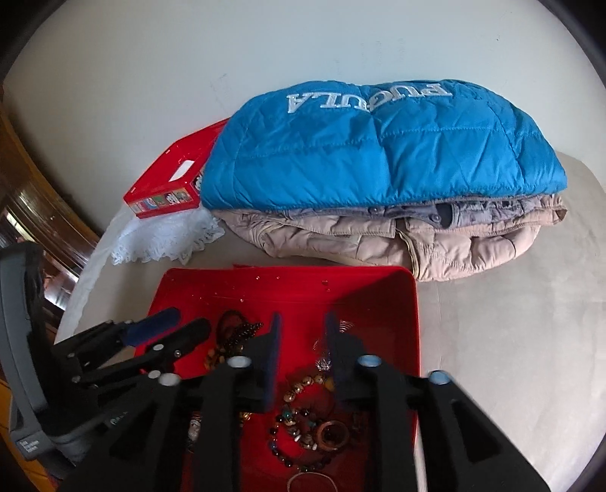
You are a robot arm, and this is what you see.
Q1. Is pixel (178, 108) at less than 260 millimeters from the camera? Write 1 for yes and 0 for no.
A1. 0

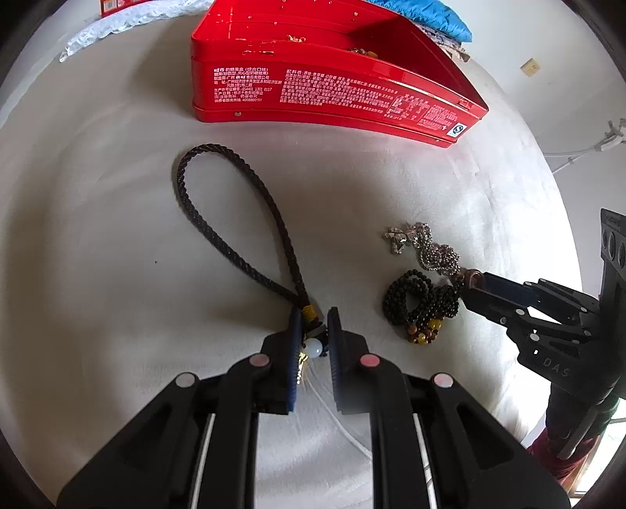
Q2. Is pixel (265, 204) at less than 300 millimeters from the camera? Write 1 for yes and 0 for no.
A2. 1

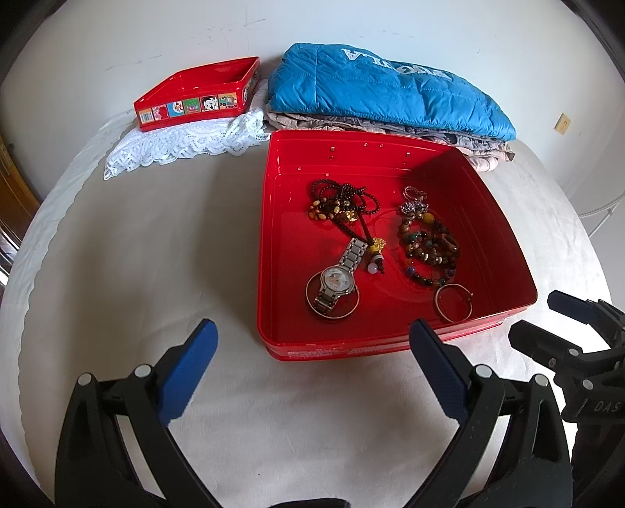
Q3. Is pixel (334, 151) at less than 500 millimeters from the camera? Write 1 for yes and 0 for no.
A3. 1

